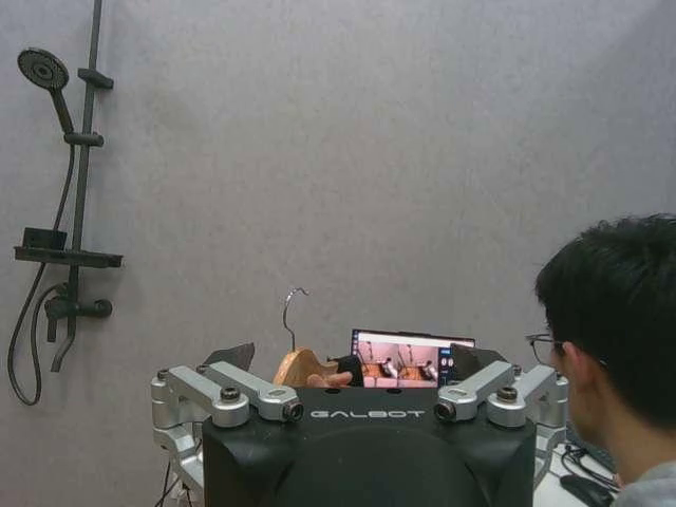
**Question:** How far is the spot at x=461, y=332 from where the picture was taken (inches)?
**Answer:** 51 in

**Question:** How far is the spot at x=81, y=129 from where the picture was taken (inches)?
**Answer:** 52 in

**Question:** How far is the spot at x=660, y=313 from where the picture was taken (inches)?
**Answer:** 14 in

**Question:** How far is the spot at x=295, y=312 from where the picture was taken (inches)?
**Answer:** 52 in

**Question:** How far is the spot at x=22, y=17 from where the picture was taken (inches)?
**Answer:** 52 in

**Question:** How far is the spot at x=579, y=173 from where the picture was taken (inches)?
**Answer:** 50 in

